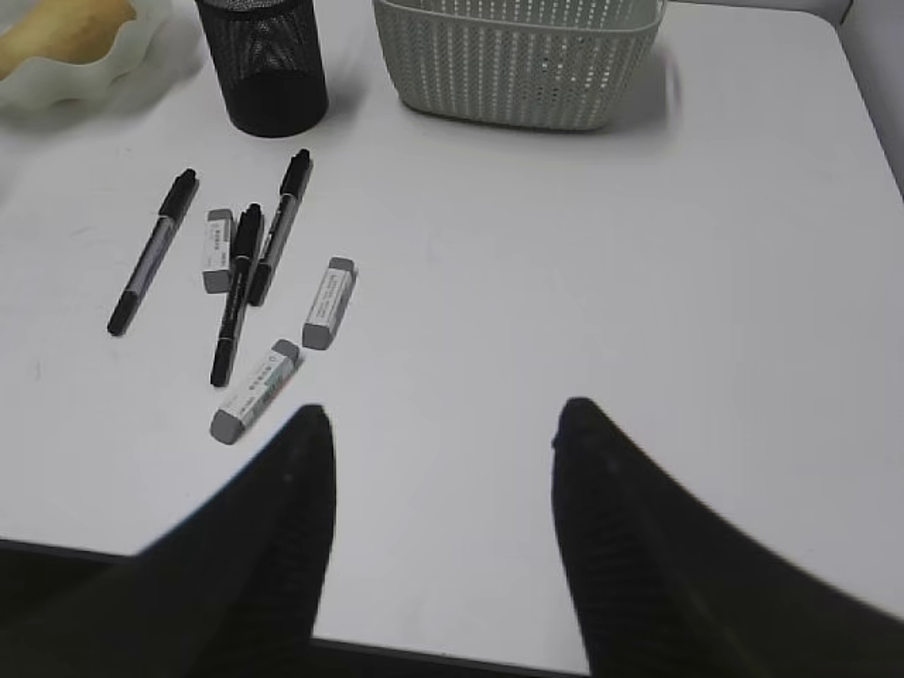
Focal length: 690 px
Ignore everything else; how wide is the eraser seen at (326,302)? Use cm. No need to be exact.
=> roughly 2 centimetres
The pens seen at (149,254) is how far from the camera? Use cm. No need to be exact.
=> 42 centimetres.
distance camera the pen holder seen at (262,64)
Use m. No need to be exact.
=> 0.46 metres, roughly.
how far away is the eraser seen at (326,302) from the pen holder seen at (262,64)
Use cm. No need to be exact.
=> My estimate is 18 centimetres.
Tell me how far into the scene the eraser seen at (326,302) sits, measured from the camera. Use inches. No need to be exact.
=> Close to 16 inches.
